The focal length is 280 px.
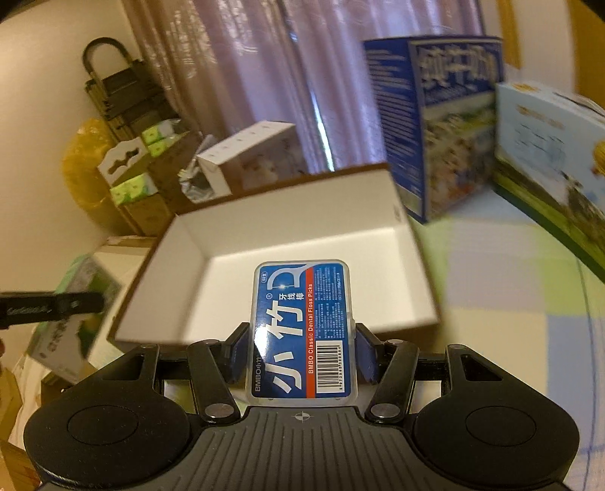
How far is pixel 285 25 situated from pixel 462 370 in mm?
1404

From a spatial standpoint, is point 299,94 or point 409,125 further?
point 299,94

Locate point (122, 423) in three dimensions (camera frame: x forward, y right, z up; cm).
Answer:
(4.5, -3.9, -3.6)

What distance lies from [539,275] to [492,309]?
0.099m

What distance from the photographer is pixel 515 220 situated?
0.359 metres

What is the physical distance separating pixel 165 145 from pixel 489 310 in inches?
55.98

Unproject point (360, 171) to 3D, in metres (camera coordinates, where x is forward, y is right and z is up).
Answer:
(0.358, 0.077, 0.119)

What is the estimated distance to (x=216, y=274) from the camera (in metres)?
0.464

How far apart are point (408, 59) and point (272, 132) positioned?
1.068ft

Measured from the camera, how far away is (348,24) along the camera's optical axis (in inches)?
35.16

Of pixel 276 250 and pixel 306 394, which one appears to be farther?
pixel 276 250

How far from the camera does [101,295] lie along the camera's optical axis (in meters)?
0.194

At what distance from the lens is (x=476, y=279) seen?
31.7cm

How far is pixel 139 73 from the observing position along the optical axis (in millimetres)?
1326

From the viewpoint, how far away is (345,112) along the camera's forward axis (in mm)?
1265

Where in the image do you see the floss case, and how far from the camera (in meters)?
[302, 328], 0.123 meters

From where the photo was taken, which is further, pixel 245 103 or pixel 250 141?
pixel 245 103

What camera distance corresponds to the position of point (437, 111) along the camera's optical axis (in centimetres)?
29.6

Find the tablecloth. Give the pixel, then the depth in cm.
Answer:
(511,301), 27.7 cm
